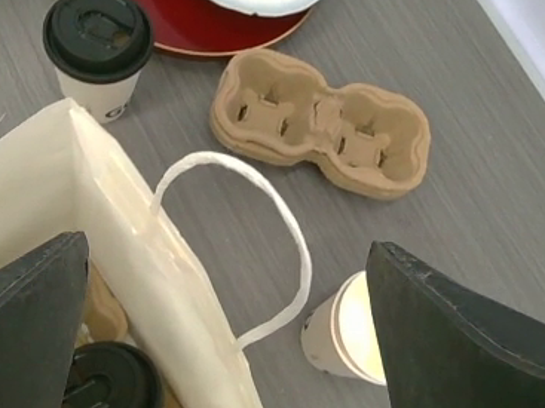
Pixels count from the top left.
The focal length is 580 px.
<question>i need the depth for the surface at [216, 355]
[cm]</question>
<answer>30.6</answer>
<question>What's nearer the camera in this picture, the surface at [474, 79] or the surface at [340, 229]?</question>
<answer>surface at [340, 229]</answer>
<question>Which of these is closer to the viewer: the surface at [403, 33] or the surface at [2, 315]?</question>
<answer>surface at [2, 315]</answer>
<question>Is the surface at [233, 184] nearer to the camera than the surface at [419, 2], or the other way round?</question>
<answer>surface at [233, 184]</answer>
